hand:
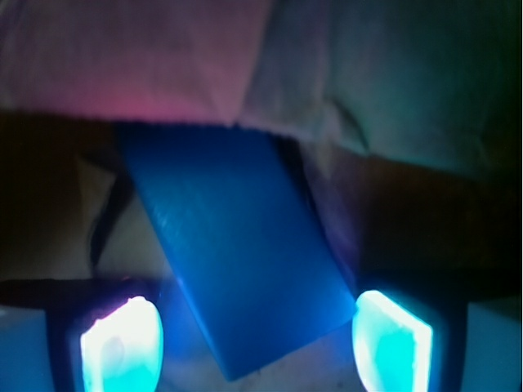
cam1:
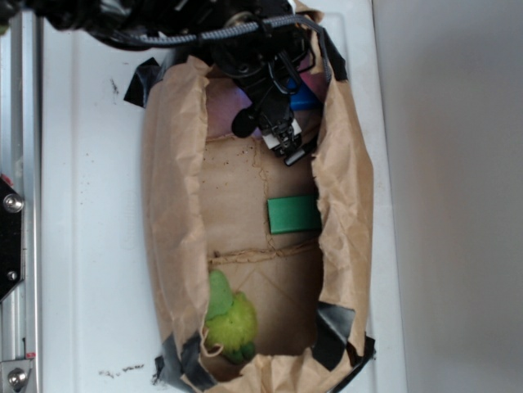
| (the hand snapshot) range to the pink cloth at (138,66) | 8.0 cm |
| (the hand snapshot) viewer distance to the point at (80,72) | 8.0 cm |
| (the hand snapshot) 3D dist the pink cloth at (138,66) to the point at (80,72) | 1.9 cm |
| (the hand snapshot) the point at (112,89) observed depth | 8.1 cm |
